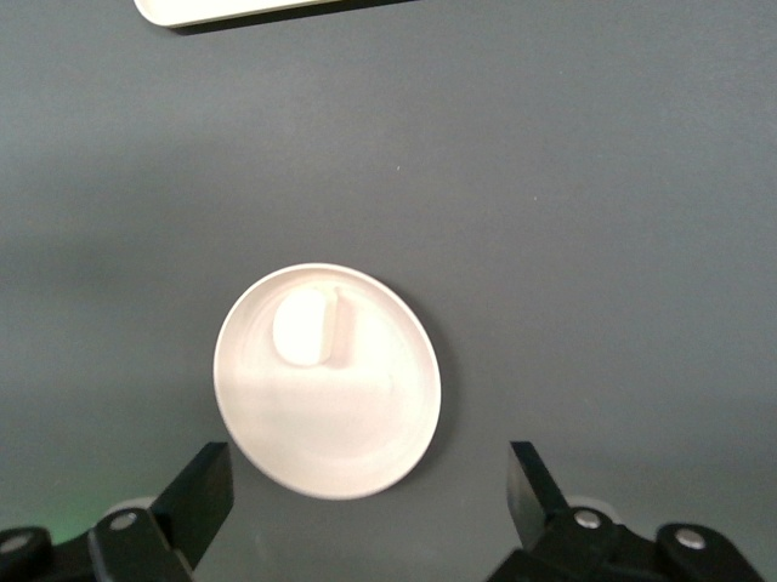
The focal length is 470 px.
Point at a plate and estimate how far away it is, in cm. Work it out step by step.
Position in the image: (328, 372)
Endpoints: (327, 264), (327, 497)
Size in pixels = 497 - 264 = 233 px
Real size ≈ 19.4 cm
Distance from the camera = focal length · real size / size in pixels = 470 · 19.4 / 233 = 39.1 cm
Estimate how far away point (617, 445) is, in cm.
36.5
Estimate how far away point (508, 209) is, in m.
0.36
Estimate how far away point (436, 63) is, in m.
0.36
